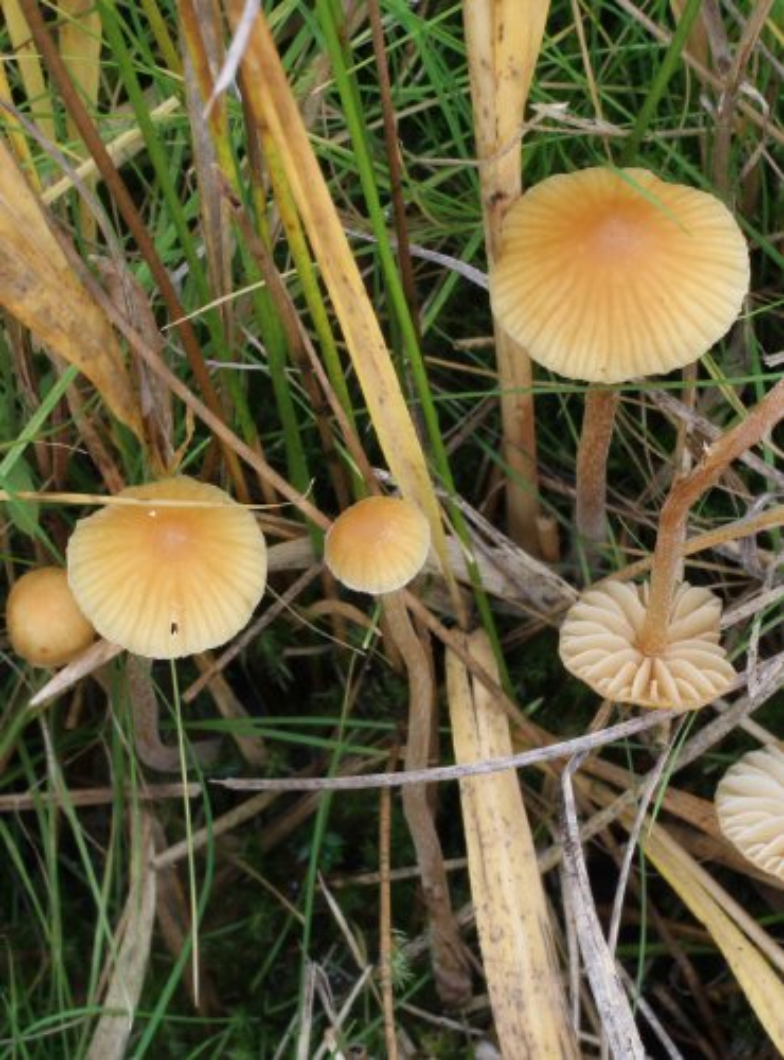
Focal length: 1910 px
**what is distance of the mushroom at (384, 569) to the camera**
17.5 centimeters.

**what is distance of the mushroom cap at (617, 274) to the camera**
17.6 centimeters.

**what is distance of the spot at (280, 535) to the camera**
21.0 centimeters.

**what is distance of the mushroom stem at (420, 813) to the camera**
19.9 centimeters.

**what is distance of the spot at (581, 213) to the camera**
17.9 centimeters.

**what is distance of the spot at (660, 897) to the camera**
22.0 centimeters.

